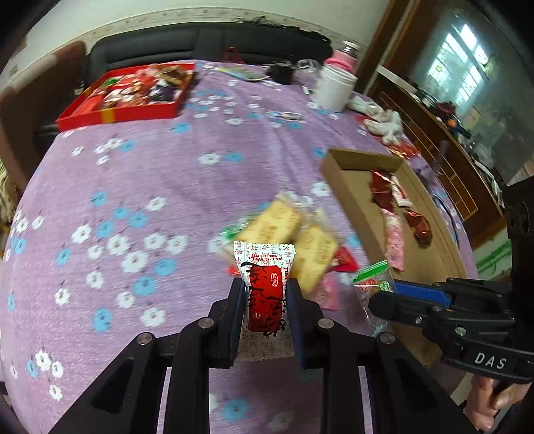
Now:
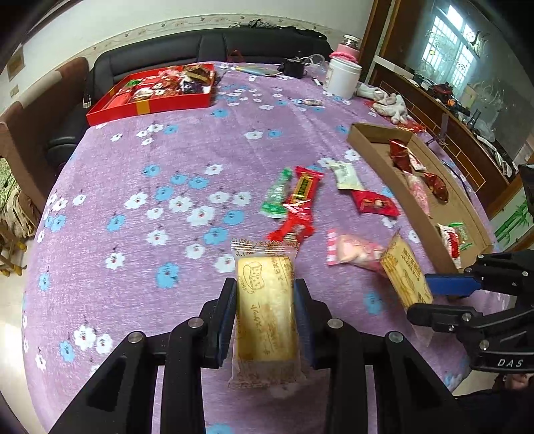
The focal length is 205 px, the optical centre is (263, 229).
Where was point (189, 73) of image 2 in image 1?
[164, 75]
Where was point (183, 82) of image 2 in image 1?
[155, 86]
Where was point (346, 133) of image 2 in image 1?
[321, 158]
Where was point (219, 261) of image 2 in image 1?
[145, 314]
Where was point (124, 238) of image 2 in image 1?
[69, 274]
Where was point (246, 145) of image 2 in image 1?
[198, 172]
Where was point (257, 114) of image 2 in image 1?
[221, 130]
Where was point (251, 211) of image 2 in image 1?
[184, 260]
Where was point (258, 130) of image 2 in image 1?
[217, 152]
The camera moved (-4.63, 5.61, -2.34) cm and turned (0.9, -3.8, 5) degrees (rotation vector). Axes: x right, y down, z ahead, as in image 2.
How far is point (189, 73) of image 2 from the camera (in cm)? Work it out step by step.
In image 1: (164, 75)
Lens distortion: too large to triangulate
Depth by eye ~ 33.4 cm
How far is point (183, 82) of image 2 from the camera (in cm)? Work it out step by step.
In image 1: (155, 86)
Lens distortion: too large to triangulate
Depth by eye ~ 34.1 cm
